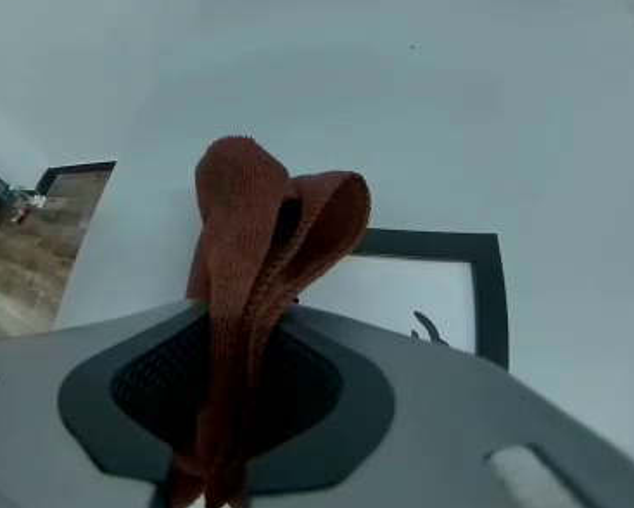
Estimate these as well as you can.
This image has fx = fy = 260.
Pixel x=470, y=158 appears at a camera distance of 0.162 m.
Going straight from pixel x=33, y=128 to pixel x=101, y=291 covers 1.493 m.
The picture puts pixel x=215, y=6 at a depth of 0.337 m.
Between pixel x=139, y=220 and pixel x=33, y=128, the one closer to the camera is pixel x=139, y=220.
The range from the camera to pixel x=101, y=291 is 0.149 m.
The segment joining pixel x=123, y=208 and pixel x=113, y=142 has a length of 1.110 m.
